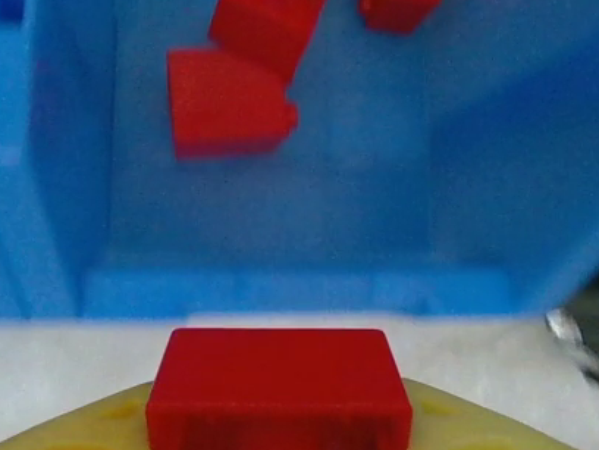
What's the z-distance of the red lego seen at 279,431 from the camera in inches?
2.5
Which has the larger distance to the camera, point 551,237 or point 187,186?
point 187,186
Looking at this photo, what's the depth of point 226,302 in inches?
6.5
